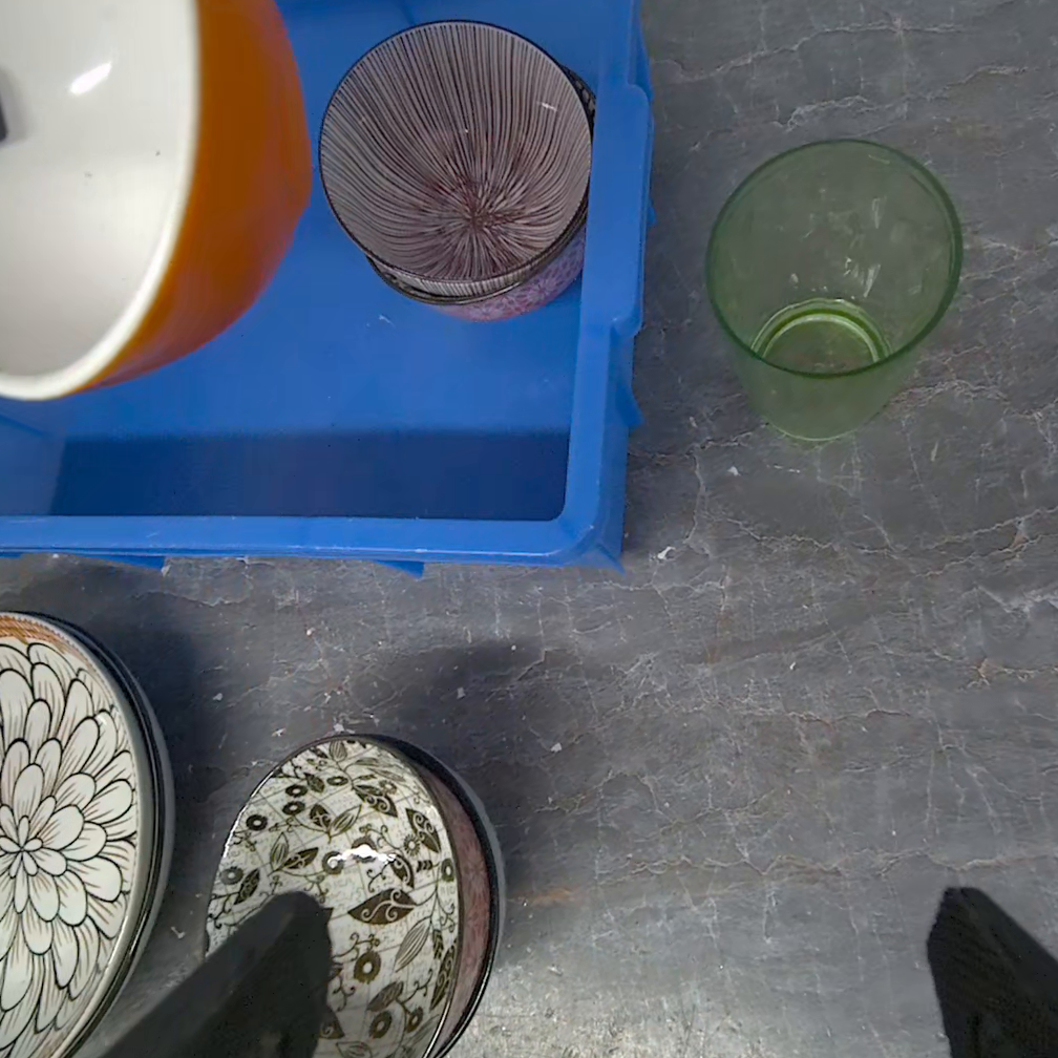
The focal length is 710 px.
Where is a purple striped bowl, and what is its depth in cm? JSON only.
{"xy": [456, 156], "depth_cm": 33.4}
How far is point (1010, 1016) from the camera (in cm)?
8.3
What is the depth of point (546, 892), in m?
0.305
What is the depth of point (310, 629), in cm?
35.5
